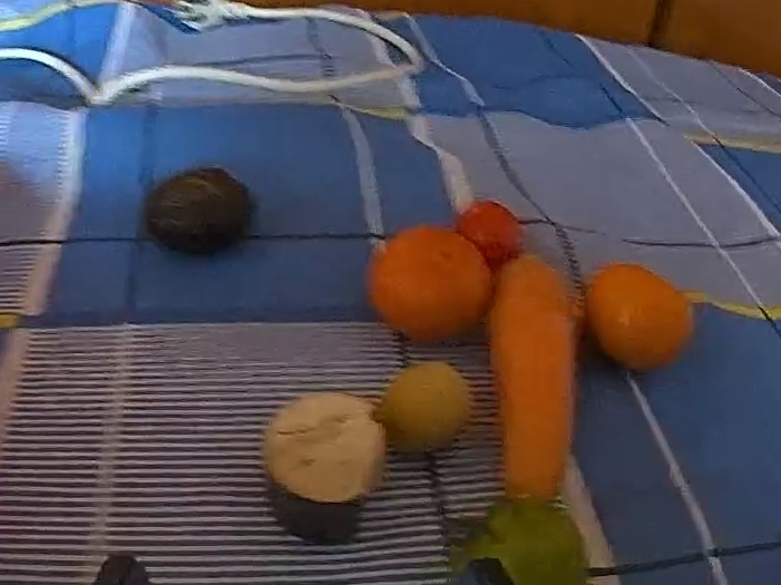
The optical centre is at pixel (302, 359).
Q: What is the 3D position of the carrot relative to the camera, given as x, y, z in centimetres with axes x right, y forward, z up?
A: (7.0, 19.4, 0.2)
